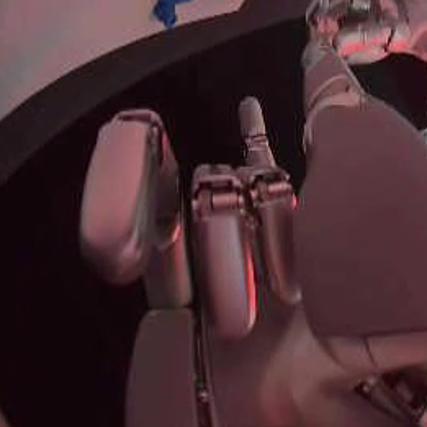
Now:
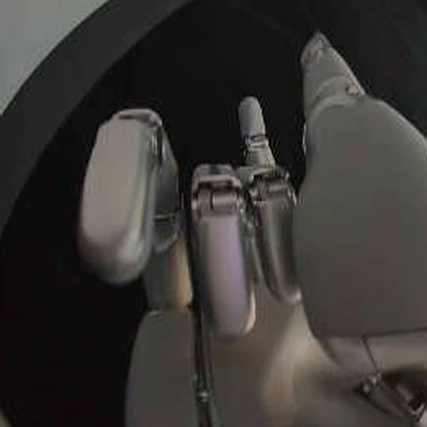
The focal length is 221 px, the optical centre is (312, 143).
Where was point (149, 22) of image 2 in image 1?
[117, 89]
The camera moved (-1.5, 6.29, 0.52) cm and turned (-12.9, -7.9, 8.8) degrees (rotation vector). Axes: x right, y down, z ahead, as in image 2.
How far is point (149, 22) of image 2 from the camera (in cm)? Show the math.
In image 1: (117, 89)
Lens distortion: too large to triangulate
Depth by eye ≈ 24.5 cm
